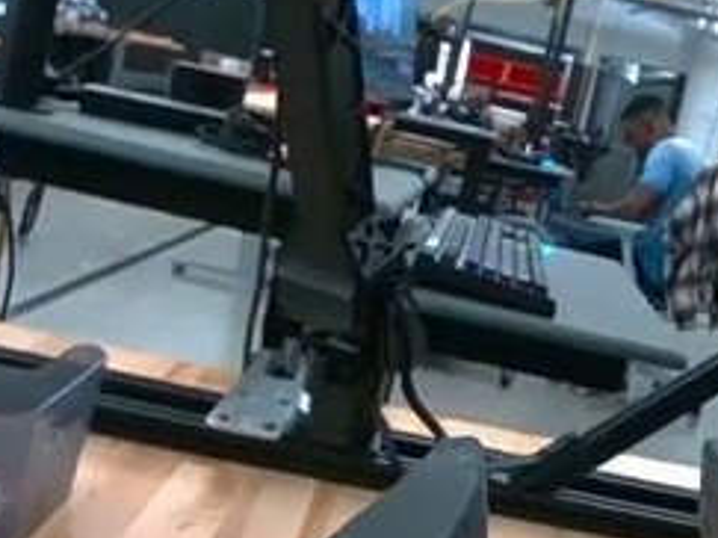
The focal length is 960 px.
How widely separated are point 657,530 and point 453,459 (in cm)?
58.9

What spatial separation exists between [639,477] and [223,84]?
866mm

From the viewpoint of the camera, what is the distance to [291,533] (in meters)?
0.561

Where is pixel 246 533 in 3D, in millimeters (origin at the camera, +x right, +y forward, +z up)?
(-62, 554, -151)

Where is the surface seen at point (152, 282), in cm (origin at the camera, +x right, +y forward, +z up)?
(-87.0, 431.9, -6.2)

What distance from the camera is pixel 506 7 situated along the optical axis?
4743mm

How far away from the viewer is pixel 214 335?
146.34 inches

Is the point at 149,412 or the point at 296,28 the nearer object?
the point at 296,28

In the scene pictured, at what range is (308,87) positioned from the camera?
1.781 feet

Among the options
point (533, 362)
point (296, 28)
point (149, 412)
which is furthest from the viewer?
point (533, 362)

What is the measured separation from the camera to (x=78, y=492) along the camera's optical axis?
22.46 inches

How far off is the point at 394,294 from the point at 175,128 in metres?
0.623

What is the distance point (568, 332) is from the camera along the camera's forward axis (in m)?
0.952

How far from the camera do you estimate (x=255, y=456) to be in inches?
25.60

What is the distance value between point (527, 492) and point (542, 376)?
0.342 metres

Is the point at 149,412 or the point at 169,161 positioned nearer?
the point at 149,412

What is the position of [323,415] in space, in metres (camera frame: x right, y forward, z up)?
(-0.022, 0.652, -0.099)

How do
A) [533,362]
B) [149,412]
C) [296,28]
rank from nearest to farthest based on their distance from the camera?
1. [296,28]
2. [149,412]
3. [533,362]

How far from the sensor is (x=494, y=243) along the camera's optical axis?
3.982 ft

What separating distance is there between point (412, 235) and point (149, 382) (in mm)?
219

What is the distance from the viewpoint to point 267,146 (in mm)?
1116

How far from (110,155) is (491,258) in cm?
41.3
